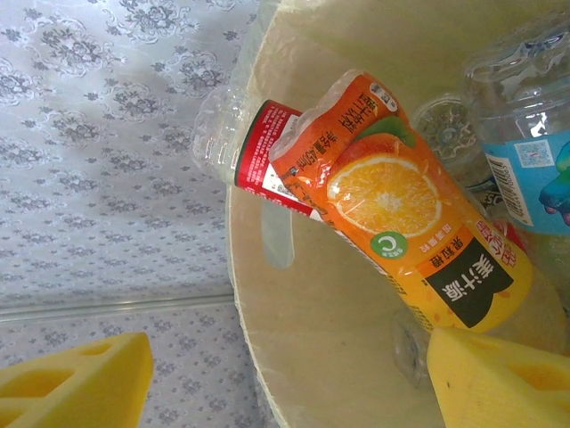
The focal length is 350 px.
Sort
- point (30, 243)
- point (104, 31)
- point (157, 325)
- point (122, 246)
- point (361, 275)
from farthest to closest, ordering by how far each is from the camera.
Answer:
point (157, 325) > point (122, 246) > point (30, 243) > point (104, 31) > point (361, 275)

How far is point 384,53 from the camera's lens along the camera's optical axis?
0.822 ft

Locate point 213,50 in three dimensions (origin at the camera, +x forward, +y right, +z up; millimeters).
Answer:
(382, -80, 181)

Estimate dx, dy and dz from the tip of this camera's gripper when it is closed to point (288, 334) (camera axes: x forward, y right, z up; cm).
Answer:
(15.6, 0.0, -5.1)

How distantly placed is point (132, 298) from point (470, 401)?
3.371ft

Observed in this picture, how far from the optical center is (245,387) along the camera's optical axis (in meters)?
1.002

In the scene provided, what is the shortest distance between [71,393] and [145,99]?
41.4 centimetres

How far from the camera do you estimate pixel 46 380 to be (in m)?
0.071

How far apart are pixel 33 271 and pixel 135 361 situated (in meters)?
0.806

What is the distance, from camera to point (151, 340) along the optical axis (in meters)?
0.958

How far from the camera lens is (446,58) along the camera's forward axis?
0.252 metres

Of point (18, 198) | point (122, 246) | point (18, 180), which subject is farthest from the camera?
point (122, 246)

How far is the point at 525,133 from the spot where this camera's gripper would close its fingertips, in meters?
0.132

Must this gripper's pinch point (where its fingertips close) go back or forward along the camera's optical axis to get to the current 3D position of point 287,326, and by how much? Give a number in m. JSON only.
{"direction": "forward", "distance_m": 0.161}

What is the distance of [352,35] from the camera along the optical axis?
0.768 feet

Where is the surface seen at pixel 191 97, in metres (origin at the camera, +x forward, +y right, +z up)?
(0.430, -0.117, 0.145)

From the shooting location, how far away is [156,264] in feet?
2.695

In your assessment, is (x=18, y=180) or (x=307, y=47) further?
(x=18, y=180)

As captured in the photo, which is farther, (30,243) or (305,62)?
(30,243)

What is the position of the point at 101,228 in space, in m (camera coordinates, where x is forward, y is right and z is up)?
(0.636, -0.340, -0.026)

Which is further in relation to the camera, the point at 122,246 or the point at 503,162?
the point at 122,246

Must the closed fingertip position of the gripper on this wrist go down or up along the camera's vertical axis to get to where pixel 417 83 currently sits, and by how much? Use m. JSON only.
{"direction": "up", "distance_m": 0.140}

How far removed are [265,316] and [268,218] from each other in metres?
0.082

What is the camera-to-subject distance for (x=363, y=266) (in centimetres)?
31.4

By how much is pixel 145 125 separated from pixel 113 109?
0.143 ft

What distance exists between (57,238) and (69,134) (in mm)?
286

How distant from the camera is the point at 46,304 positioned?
875 mm
